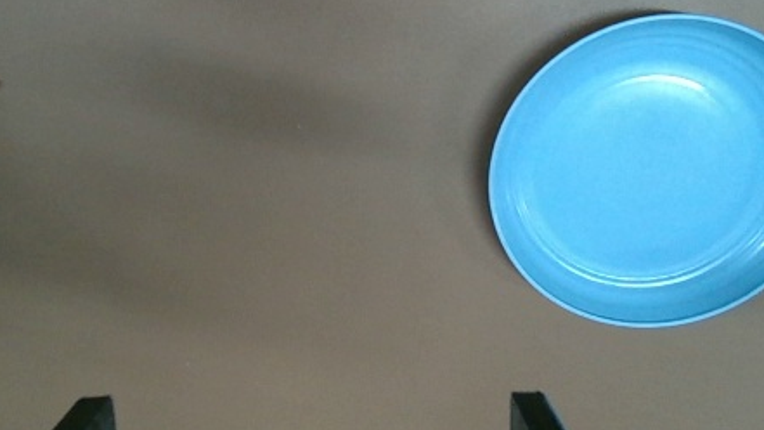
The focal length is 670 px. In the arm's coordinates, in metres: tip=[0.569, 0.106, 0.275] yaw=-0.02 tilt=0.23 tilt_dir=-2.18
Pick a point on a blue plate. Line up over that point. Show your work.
Blue plate: at (664, 160)
Spot straight below the gripper: (395, 119)
Offset right in the image ~ 0.166 m
Offset up in the image ~ -0.022 m
Image right, in the arm's axes = (cos(yaw), sin(yaw)) = (cos(-0.02), sin(-0.02)) = (1.000, -0.020)
Image up, in the arm's axes = (-sin(yaw), cos(yaw)) = (0.020, 1.000)
Move = offset right * image right + offset up * image up = 0.166 * (1.000, -0.020) + (-0.022) * (0.020, 1.000) = (0.166, -0.025) m
Goal = tip + move = (0.569, 0.106) + (0.166, -0.025) = (0.735, 0.081) m
Distance to move = sqrt(0.166**2 + (-0.025)**2) = 0.168 m
Lined up already (within 0.02 m)? 0.168 >= 0.02, so no
